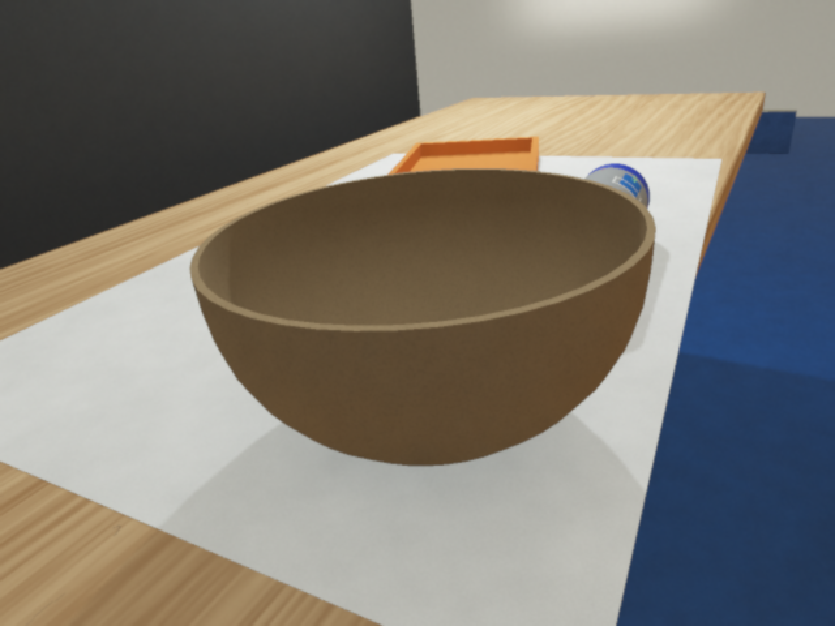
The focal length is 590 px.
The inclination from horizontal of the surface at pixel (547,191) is 89 degrees.
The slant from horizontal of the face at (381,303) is 48 degrees.
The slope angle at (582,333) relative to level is 86 degrees.
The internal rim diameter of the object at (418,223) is 176 mm.
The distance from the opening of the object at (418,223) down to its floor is 86 mm.
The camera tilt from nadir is 63 degrees.
